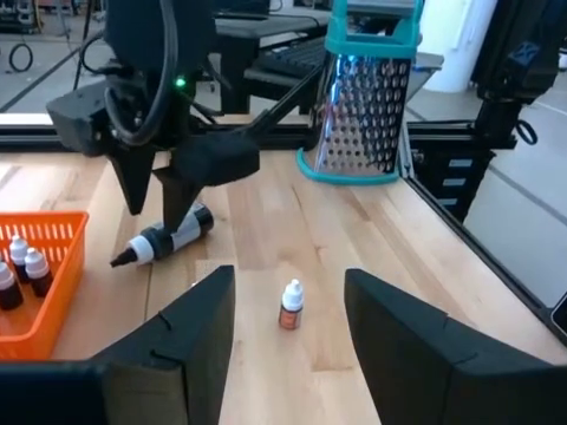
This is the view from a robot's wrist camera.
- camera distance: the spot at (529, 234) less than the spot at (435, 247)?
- nope
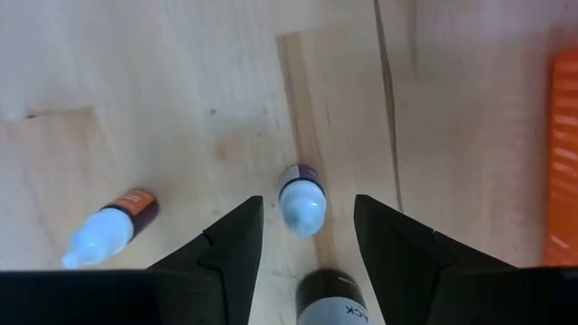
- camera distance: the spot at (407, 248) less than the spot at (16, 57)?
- yep
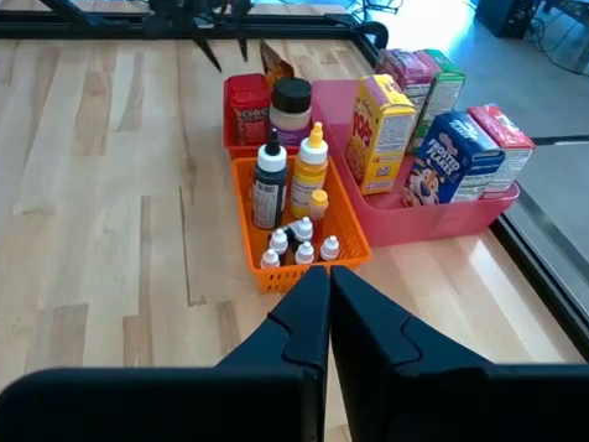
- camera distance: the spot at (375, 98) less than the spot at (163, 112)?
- yep
